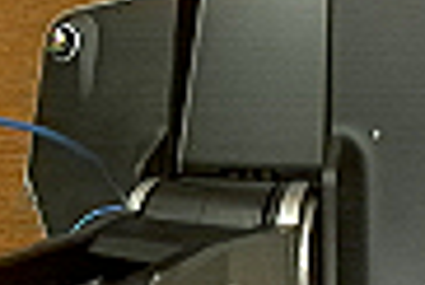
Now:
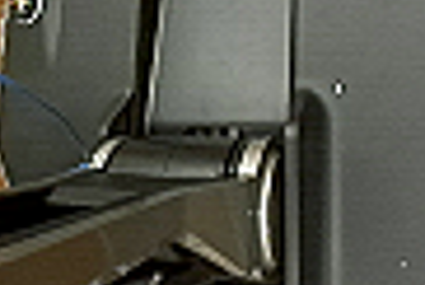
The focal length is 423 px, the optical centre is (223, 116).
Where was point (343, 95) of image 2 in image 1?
[380, 142]
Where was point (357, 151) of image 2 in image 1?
[396, 201]
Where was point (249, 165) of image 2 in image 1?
[287, 216]
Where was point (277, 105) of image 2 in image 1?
[312, 147]
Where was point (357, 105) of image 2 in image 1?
[394, 152]
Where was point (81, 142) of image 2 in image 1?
[117, 183]
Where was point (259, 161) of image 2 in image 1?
[297, 211]
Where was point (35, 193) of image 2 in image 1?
[76, 245]
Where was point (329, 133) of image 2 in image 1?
[366, 181]
